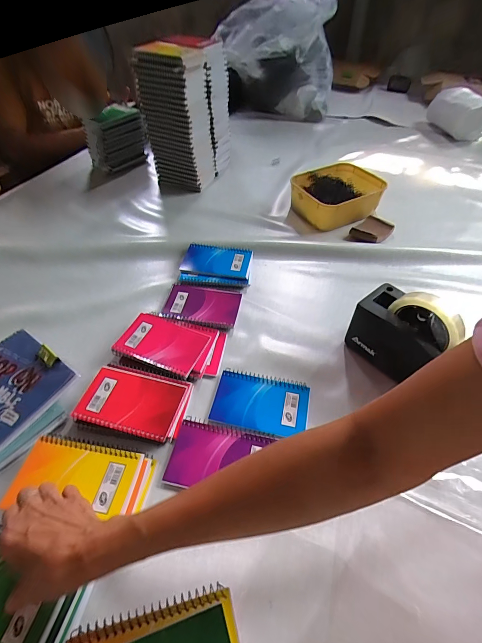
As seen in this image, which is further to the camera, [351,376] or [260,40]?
[260,40]

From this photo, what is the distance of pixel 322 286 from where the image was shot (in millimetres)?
645

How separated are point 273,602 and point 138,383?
0.293m

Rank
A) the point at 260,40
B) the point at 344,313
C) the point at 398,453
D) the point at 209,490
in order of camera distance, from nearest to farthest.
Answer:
the point at 398,453 → the point at 209,490 → the point at 344,313 → the point at 260,40

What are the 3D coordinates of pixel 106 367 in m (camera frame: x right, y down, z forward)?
(-0.196, 0.067, 0.487)

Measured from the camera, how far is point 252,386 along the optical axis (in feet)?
1.601

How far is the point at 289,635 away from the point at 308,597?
0.035m

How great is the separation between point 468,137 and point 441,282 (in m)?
0.840

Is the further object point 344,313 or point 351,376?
point 344,313

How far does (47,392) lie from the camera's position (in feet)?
1.483

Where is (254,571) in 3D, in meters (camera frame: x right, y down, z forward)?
(0.014, 0.253, 0.338)

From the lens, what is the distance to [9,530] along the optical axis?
0.928ft

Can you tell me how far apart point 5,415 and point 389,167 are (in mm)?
1116

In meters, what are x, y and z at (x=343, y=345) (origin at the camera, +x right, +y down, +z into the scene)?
(0.166, 0.039, 0.541)

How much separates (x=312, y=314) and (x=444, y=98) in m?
1.148

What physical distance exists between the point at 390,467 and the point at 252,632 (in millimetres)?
219

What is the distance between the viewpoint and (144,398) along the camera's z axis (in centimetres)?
45.3

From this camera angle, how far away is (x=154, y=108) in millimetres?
778

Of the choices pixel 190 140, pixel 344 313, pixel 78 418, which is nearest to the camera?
pixel 78 418

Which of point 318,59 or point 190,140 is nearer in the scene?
point 190,140

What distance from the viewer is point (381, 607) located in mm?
327

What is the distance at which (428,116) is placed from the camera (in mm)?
1273

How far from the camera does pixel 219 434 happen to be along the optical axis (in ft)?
1.429
